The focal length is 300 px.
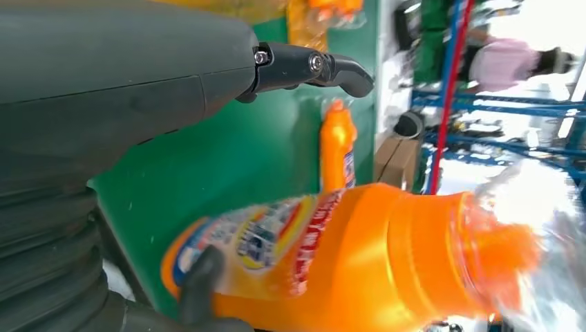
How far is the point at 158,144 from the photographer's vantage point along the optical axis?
27.6cm

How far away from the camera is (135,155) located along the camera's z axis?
25.9 centimetres
